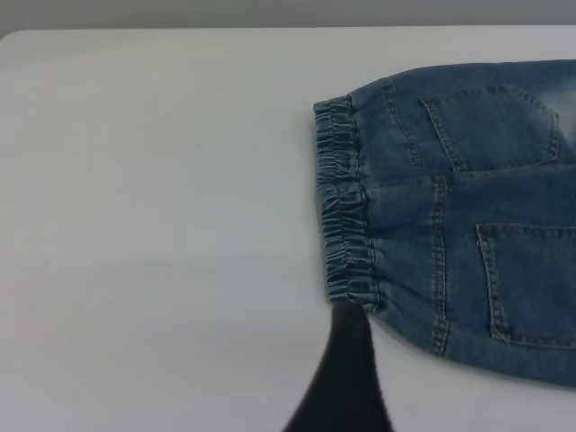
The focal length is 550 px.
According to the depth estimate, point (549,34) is 693 mm from the camera.
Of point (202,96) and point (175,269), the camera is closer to point (175,269).
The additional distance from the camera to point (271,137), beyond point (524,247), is 114 mm.
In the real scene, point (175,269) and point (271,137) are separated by 184 mm, point to point.
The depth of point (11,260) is 508 mm.
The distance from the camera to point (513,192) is 519 mm.
